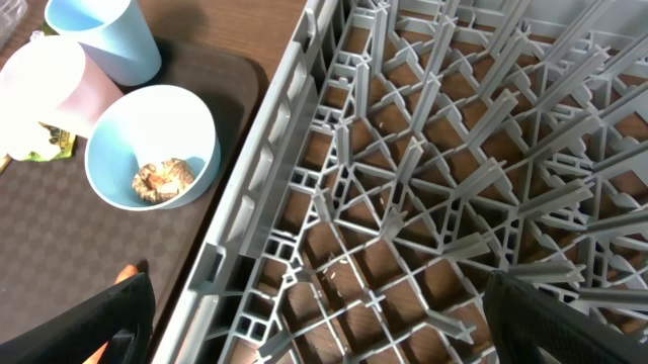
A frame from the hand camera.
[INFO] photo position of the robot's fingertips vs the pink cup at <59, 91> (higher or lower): lower
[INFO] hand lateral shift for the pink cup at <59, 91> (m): left by 0.224
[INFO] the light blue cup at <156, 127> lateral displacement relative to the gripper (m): left by 0.166
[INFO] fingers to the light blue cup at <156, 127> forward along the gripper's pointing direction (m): 0.246
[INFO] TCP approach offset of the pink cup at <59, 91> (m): 0.210
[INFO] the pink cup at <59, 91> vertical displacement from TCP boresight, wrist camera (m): up by 0.025
